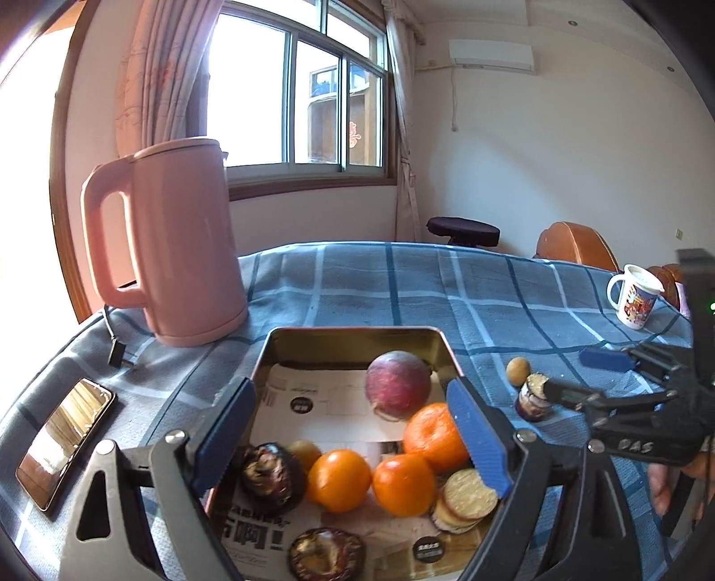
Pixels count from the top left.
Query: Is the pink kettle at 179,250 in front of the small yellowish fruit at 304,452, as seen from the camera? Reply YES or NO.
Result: NO.
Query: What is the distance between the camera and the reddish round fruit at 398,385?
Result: 17.9 cm.
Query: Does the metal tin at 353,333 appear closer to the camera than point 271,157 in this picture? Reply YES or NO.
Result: YES.
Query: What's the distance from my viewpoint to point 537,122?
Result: 152.3 cm.
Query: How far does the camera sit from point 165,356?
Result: 25.3 cm.
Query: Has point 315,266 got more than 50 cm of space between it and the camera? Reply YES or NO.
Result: NO.
